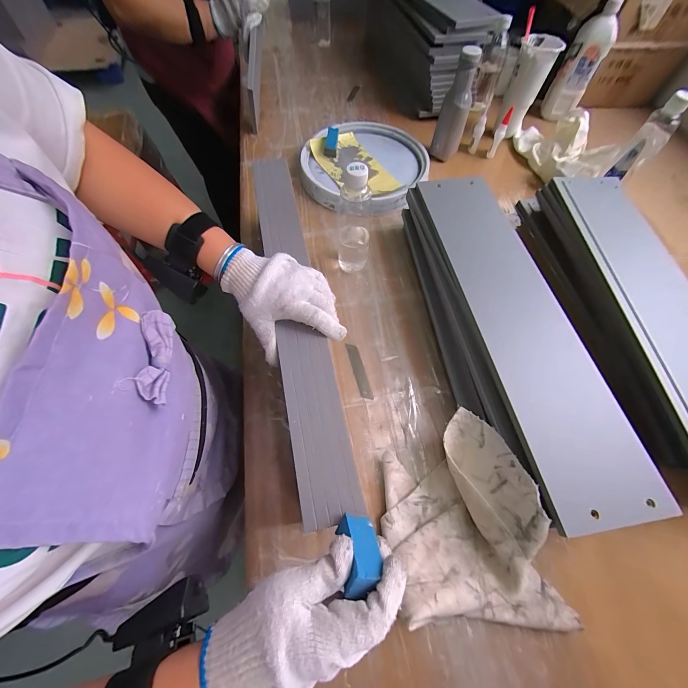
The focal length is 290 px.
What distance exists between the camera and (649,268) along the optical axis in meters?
0.532

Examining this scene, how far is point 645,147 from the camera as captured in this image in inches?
22.70

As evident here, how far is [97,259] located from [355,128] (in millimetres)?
791

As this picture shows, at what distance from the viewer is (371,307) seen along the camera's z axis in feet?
1.762

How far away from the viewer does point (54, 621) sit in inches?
12.41

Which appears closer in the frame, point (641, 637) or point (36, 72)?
point (36, 72)

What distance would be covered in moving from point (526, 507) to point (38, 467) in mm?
418

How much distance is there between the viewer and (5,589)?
0.140 m

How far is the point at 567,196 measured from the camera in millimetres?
583

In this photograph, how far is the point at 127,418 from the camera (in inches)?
7.69

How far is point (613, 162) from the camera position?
0.635 metres

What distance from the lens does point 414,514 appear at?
0.377 m

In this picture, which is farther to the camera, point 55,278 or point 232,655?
point 232,655

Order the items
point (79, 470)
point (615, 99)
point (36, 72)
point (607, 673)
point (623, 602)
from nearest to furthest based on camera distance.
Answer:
point (79, 470)
point (36, 72)
point (607, 673)
point (623, 602)
point (615, 99)

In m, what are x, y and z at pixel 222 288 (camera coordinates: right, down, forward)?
(-0.150, -0.069, 0.359)

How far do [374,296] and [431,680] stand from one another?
0.516 m

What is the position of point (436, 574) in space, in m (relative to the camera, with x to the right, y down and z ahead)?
(0.106, 0.263, 0.331)

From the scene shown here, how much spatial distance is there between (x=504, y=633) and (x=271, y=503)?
12.29 inches

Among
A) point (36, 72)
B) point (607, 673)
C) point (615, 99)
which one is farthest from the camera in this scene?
point (615, 99)

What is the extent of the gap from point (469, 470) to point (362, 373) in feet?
0.660

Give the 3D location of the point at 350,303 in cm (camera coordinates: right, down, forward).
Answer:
(1.2, -7.4, 53.5)

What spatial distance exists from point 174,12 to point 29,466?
1.022 m

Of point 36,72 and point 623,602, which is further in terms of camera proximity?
point 623,602
